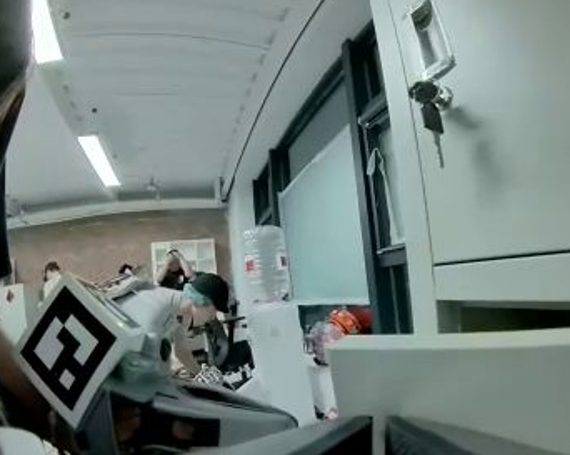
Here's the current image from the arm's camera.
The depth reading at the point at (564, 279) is 0.08 m.
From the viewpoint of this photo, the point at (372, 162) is 1.35 m away.
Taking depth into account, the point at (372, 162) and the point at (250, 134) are 1.95 m apart.
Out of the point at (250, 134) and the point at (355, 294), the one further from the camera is the point at (250, 134).
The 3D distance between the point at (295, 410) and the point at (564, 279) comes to 1.62 m.
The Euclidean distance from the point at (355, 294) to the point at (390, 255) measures 0.45 m.
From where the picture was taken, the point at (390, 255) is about 1.19 m away.
